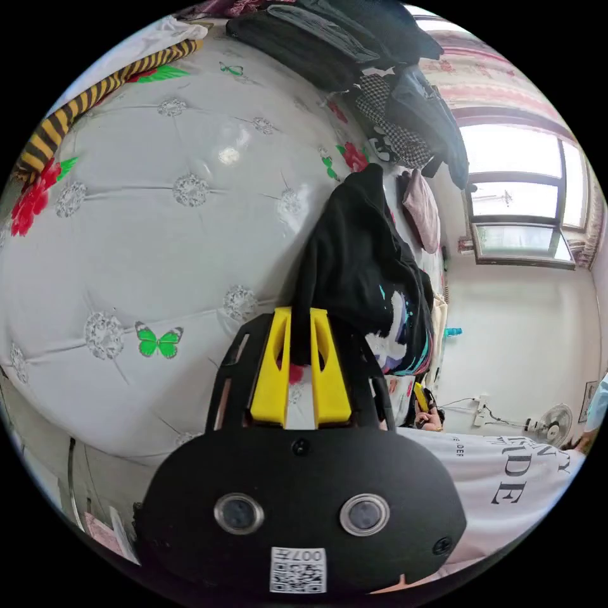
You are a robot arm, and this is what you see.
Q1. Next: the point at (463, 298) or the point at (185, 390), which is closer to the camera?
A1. the point at (185, 390)

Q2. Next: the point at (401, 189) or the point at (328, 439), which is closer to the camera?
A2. the point at (328, 439)

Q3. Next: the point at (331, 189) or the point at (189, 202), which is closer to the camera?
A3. the point at (189, 202)

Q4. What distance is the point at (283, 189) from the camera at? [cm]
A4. 20 centimeters

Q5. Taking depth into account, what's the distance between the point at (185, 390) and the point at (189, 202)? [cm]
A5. 17 centimeters

